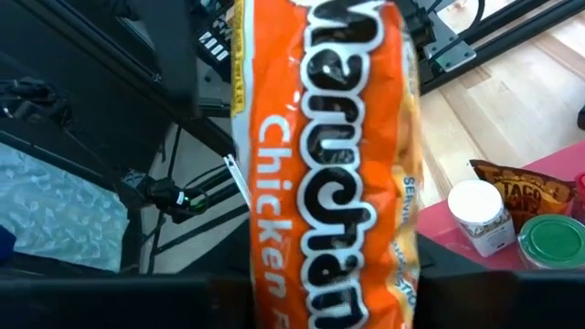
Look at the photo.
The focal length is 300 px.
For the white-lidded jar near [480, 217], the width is 4.5cm.
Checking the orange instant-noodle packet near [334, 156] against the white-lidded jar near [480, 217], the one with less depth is the orange instant-noodle packet.
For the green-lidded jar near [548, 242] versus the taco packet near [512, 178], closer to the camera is the green-lidded jar.
